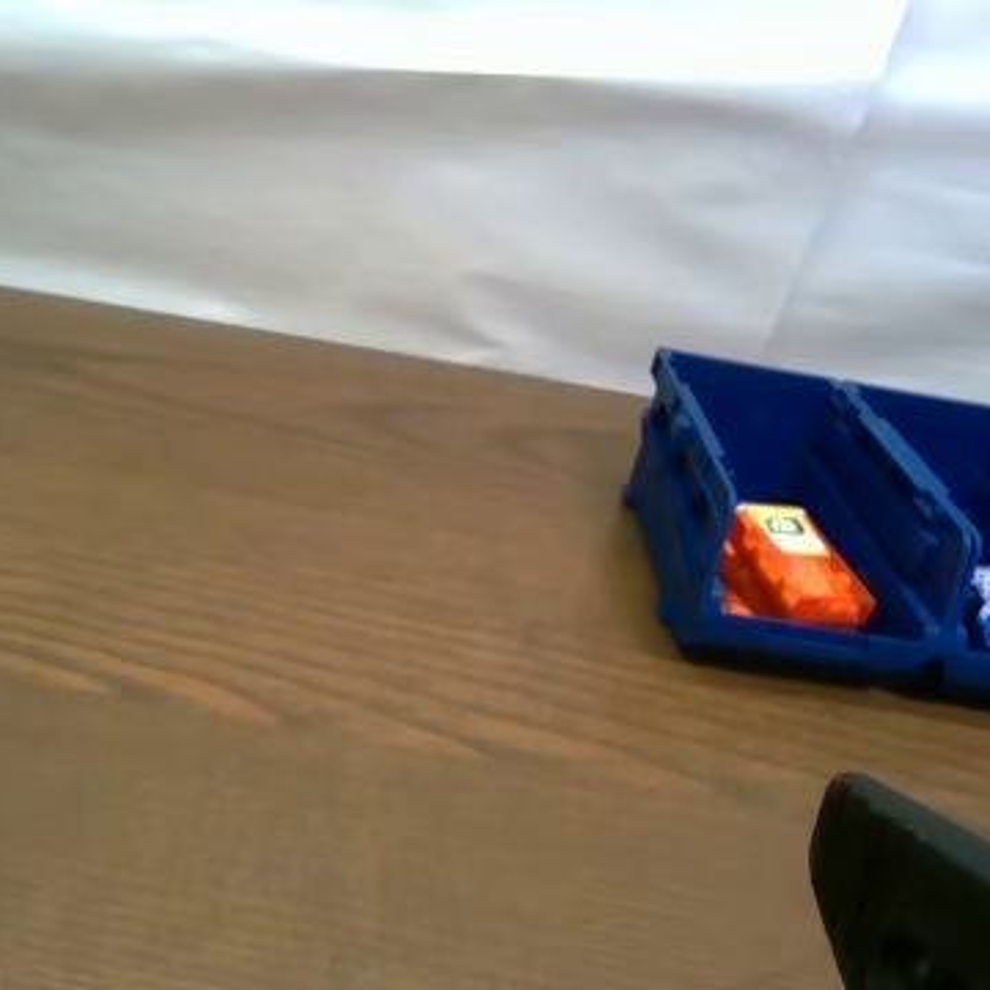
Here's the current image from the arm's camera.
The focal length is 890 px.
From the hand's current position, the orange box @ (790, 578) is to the right.
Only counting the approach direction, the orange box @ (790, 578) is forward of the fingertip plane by 26cm.
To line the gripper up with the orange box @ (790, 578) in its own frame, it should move 16cm to the right and 12cm down.
